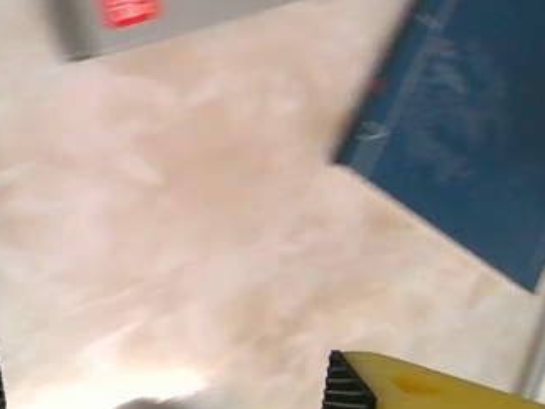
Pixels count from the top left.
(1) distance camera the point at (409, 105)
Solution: roughly 27.3 centimeters
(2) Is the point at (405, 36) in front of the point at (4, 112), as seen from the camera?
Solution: no
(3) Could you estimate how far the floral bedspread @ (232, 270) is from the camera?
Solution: No floral bedspread in view, so I can't say.
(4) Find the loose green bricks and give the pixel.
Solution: I can't spot any loose green bricks.
